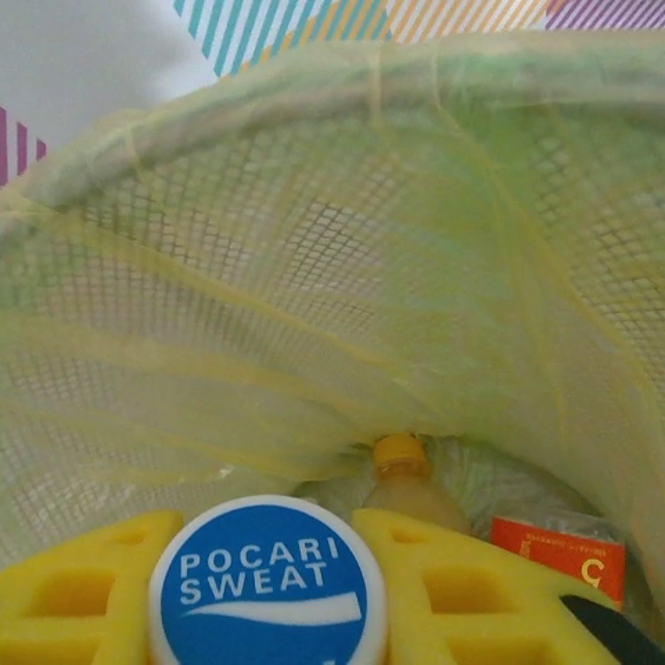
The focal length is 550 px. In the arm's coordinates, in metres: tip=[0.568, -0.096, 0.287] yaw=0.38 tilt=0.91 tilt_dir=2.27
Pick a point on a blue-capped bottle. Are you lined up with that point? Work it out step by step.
Blue-capped bottle: at (270, 581)
Spot straight below the gripper: (268, 540)
Gap right in the picture: about 0.010 m
Gap up in the picture: about -0.005 m
Picture right, in the arm's axes = (cos(yaw), sin(yaw)) = (cos(0.38), sin(0.38)) = (0.929, 0.371)
Picture up, in the arm's axes = (-sin(yaw), cos(yaw)) = (-0.371, 0.929)
Move = gap right * picture right + gap up * picture up = 0.010 * (0.929, 0.371) + (-0.005) * (-0.371, 0.929) = (0.011, -0.001) m
Goal = tip + move = (0.568, -0.096) + (0.011, -0.001) = (0.579, -0.097) m
Distance to move = sqrt(0.011^2 + (-0.001)^2) = 0.011 m
Lined up (within 0.02 m)? 0.011 < 0.02, so yes
